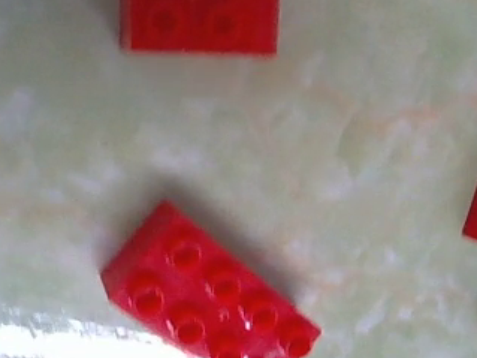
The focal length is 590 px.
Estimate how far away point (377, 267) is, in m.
0.211
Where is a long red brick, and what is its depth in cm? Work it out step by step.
Pixel: (210, 300)
Endpoints: (178, 345), (243, 264)
Apparent size = √((243 - 178)² + (345 - 264)²) = 104 px
Physical size ≈ 3.0 cm
Depth = focal length · physical size / apparent size = 590 · 3.0 / 104 = 17.0 cm
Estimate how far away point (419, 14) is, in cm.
19.6
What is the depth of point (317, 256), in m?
0.203
